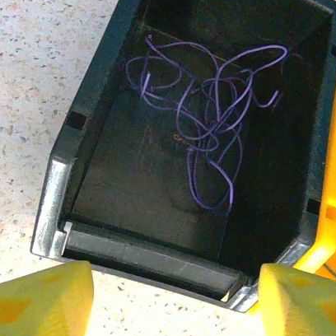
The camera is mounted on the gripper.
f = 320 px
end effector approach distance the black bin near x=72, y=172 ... 4.5 cm
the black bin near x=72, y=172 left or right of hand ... left
